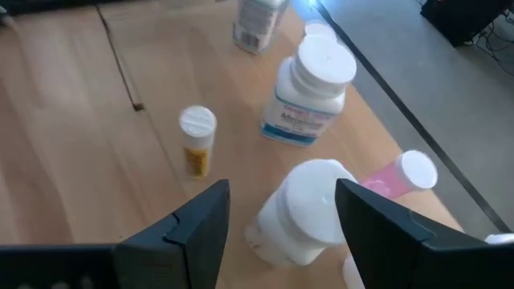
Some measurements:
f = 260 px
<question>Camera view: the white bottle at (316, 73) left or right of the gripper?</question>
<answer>right</answer>
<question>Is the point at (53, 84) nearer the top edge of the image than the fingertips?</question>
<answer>yes</answer>
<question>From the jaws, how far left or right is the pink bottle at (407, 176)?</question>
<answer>8.1 cm to the right</answer>
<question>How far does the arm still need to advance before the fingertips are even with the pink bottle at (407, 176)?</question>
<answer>about 4.9 cm</answer>
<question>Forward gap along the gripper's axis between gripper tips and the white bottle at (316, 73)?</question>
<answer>about 5.9 cm</answer>
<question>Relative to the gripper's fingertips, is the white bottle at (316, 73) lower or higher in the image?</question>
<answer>higher</answer>
